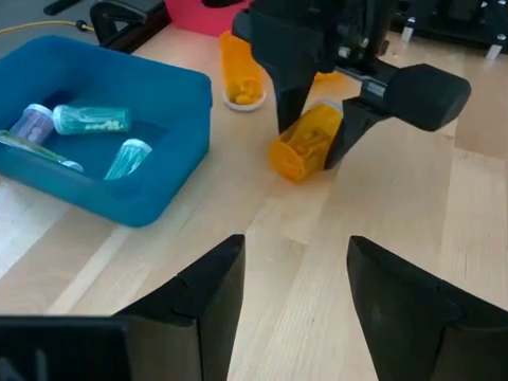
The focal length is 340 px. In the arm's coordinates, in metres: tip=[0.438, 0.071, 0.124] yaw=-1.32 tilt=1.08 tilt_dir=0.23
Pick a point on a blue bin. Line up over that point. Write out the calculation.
Blue bin: at (163, 78)
Where the gripper would land: (276, 369)
Error right in the picture: about -0.098 m
Error up in the picture: about 0.216 m
Picture right, in the arm's axes = (cos(yaw), sin(yaw)) = (cos(-1.32), sin(-1.32)) = (0.248, -0.969)
Picture up, in the arm's axes = (-sin(yaw), cos(yaw)) = (0.969, 0.248)
Move = error right * picture right + error up * picture up = -0.098 * (0.248, -0.969) + 0.216 * (0.969, 0.248) = (0.185, 0.149) m
Goal = tip + move = (0.438, 0.071) + (0.185, 0.149) = (0.623, 0.220) m
Length of the move = sqrt(0.185^2 + 0.149^2) = 0.238 m
Already lined up (within 0.02 m)? 0.238 >= 0.02, so no
